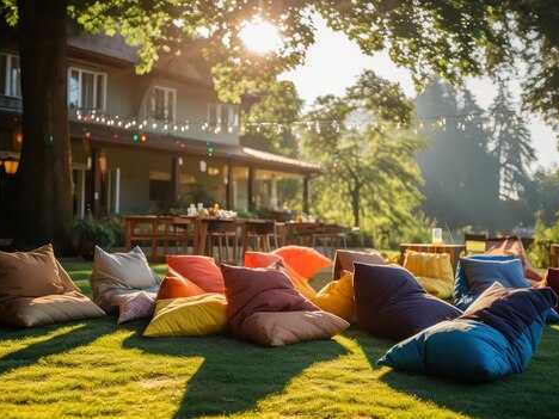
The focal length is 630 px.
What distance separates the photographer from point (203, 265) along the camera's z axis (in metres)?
6.77

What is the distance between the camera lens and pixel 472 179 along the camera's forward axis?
69.3 metres

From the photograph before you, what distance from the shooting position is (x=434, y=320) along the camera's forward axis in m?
5.33

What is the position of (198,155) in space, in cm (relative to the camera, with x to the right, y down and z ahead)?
(-269, -179, 2096)

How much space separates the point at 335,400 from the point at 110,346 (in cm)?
216

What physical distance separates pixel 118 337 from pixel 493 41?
37.2 feet

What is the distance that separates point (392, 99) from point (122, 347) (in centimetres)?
2147

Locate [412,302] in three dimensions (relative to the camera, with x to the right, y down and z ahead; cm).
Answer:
(118, 82, 551)

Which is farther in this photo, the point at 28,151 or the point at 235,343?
the point at 28,151

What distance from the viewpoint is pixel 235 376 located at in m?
4.00

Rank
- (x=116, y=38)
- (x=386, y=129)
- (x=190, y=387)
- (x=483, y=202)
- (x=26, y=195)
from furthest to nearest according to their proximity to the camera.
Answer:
(x=483, y=202) → (x=386, y=129) → (x=116, y=38) → (x=26, y=195) → (x=190, y=387)

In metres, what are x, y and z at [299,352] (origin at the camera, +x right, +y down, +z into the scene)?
(0.15, 1.10, 4.81)

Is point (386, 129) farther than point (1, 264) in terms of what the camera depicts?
Yes

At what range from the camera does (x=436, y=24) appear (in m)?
13.7

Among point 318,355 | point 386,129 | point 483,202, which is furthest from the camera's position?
point 483,202

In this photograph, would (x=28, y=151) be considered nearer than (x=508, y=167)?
Yes

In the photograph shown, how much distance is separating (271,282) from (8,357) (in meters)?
2.22

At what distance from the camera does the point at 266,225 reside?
1289 centimetres

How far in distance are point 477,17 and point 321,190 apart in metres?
22.5

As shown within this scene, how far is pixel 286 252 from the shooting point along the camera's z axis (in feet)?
29.7

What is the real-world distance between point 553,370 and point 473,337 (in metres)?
0.74

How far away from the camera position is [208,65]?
73.0 ft

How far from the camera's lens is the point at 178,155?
20.0m
